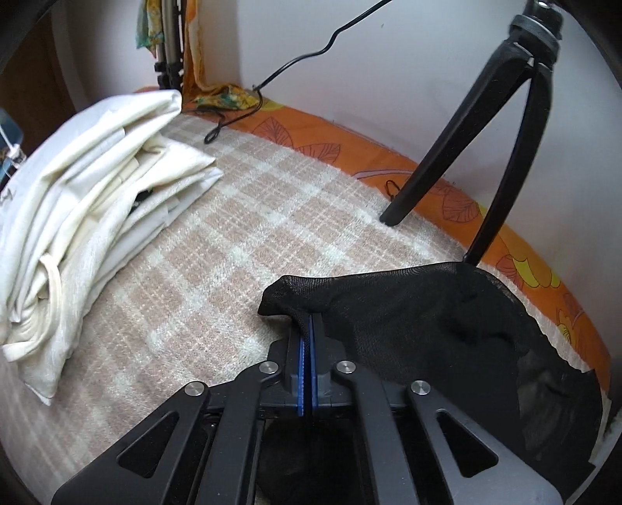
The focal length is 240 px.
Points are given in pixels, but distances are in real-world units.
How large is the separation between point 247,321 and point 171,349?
0.162ft

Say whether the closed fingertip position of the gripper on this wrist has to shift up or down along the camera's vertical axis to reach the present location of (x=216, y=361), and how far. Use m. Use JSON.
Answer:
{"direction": "down", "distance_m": 0.020}

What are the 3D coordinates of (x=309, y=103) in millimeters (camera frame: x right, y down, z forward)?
(3, -186, 244)

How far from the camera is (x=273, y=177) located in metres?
0.182

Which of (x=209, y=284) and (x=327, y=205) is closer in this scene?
(x=209, y=284)

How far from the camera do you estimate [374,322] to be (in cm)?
12.0

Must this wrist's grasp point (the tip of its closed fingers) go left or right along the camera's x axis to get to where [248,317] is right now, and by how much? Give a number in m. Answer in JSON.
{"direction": "left", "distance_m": 0.034}

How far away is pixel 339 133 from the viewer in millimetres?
223

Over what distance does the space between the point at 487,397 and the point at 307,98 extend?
33.0 cm

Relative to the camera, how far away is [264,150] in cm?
19.9

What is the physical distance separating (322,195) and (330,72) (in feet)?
0.520

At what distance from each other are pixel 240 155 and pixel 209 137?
52 mm

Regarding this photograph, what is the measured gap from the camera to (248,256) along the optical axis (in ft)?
0.479

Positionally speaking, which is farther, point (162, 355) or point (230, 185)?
point (230, 185)

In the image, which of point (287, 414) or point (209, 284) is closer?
point (287, 414)

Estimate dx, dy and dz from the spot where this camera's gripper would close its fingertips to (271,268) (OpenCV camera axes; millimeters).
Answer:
(-23, -30, 14)

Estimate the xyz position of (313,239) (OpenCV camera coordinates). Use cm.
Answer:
(0.4, -1.2, 15.6)

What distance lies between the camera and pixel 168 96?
112 millimetres

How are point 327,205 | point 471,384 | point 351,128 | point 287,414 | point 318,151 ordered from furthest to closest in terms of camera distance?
point 351,128 > point 318,151 > point 327,205 > point 471,384 > point 287,414

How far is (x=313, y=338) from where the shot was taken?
9.6 cm

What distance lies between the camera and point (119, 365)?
0.103m

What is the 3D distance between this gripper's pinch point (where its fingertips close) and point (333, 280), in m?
0.028

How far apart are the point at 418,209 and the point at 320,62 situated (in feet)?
0.628

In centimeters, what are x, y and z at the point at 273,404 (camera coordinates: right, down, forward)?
(-1.0, 4.5, 6.3)

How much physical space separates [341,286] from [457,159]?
0.656 feet

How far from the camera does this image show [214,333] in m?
0.121

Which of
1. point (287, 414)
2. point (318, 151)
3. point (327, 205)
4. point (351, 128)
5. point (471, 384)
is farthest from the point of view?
point (351, 128)
